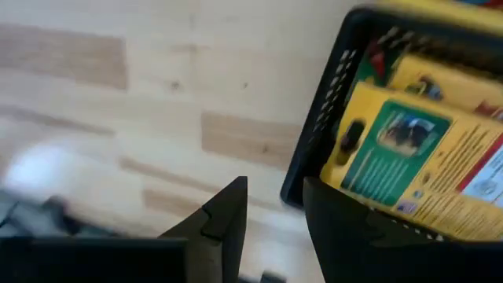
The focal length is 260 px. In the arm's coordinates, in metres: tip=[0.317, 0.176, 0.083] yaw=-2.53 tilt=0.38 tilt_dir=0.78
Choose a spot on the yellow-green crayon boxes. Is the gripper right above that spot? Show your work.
Yellow-green crayon boxes: pixel (424, 160)
Spot straight below the gripper: (298, 148)
Error right in the picture ≈ 0.065 m
Error up in the picture ≈ -0.004 m
Picture right, in the arm's axes = (cos(yaw), sin(yaw)) = (cos(-2.53), sin(-2.53)) = (-0.819, -0.574)
Picture up, in the arm's axes = (-sin(yaw), cos(yaw)) = (0.574, -0.819)
Move = error right × picture right + error up × picture up = 0.065 × (-0.819, -0.574) + (-0.004) × (0.574, -0.819) = (-0.056, -0.034) m
New position = tip + move = (0.317, 0.176) + (-0.056, -0.034) = (0.261, 0.142) m
Distance to move = √((-0.056)² + (-0.034)²) = 0.066 m
Lined up (within 0.02 m)? 0.066 ≥ 0.02, so no
